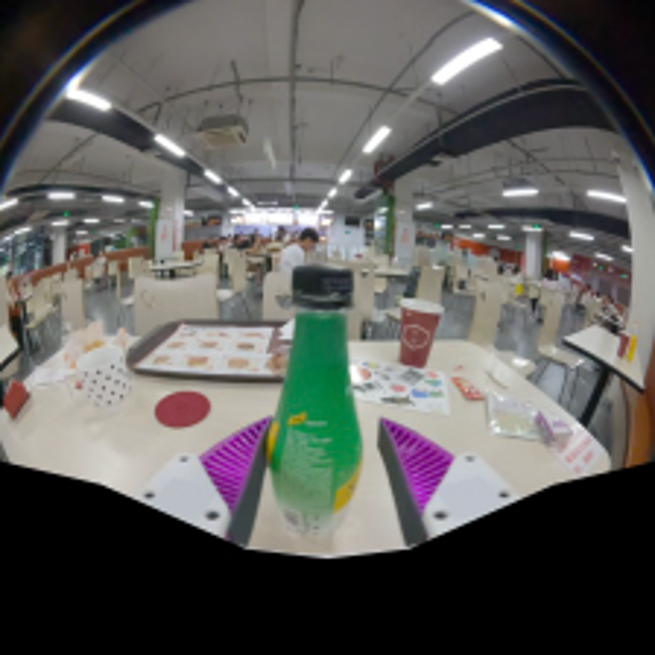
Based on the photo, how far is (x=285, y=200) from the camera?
7.025 metres

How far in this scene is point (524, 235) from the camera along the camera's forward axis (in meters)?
5.806

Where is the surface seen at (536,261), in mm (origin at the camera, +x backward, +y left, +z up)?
(-5650, -6379, 1979)

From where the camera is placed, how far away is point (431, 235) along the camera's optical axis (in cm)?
701.6

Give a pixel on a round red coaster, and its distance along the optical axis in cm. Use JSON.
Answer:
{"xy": [182, 410], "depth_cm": 30.7}

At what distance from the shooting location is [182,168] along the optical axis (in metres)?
4.109

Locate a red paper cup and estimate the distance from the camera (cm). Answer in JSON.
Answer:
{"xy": [419, 334], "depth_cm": 47.0}

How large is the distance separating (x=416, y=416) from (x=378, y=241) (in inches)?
293.33

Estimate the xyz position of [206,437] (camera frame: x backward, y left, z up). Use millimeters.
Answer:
(-269, 153, -138)

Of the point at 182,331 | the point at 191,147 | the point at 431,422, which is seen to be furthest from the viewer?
the point at 191,147

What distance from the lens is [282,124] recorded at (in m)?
3.520

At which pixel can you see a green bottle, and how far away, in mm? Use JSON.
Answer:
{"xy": [314, 410], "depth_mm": 113}

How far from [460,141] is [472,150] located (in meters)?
0.340

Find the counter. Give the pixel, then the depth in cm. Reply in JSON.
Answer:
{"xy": [133, 434], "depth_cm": 23.5}

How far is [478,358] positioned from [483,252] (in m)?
8.200

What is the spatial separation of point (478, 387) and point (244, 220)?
25.743 ft

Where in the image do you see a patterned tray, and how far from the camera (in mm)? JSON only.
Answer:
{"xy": [211, 352], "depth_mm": 482}

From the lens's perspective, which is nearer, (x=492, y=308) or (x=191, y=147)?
(x=492, y=308)

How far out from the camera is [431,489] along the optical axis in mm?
75

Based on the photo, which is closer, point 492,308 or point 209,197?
point 492,308

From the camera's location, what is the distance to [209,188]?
616.4 centimetres

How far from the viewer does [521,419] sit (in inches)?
11.88
